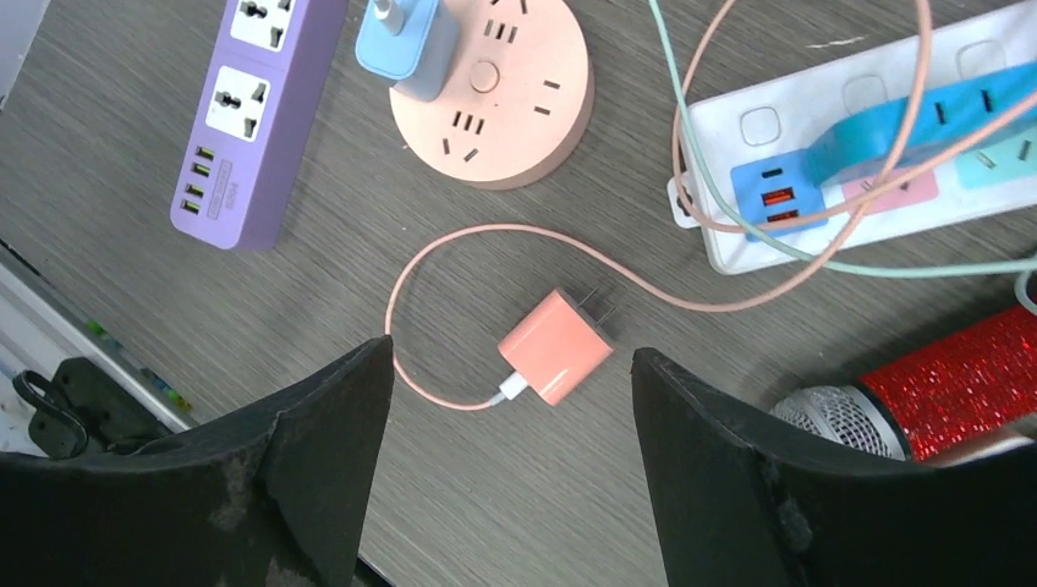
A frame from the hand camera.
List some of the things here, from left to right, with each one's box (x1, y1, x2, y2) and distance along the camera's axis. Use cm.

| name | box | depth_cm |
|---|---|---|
| purple power strip | [170, 0, 349, 249] | 27.8 |
| blue plug adapter | [355, 0, 460, 102] | 21.5 |
| round pink power strip | [390, 0, 594, 190] | 25.2 |
| pink usb charger | [498, 289, 614, 406] | 25.7 |
| white power strip | [668, 0, 1037, 275] | 22.5 |
| red glitter microphone | [772, 306, 1037, 461] | 20.8 |
| blue power adapter | [806, 62, 1037, 186] | 17.4 |

